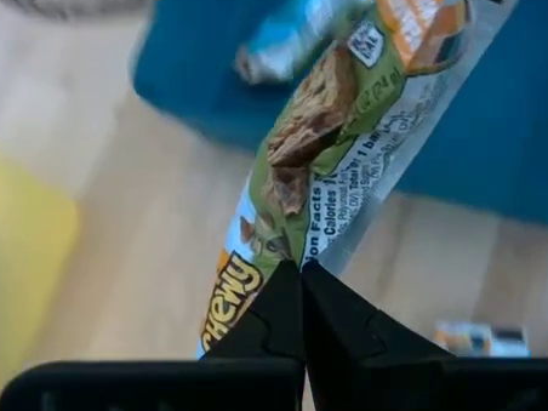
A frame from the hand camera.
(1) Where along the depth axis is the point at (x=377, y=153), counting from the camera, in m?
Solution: 0.10 meters
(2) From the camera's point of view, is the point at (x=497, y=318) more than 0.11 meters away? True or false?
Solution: True
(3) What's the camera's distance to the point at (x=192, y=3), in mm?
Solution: 207 millimeters
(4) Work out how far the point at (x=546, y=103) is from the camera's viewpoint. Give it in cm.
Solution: 21 centimeters
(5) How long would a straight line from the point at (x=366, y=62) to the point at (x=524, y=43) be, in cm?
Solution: 18 centimeters
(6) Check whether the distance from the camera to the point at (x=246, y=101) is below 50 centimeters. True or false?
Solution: True
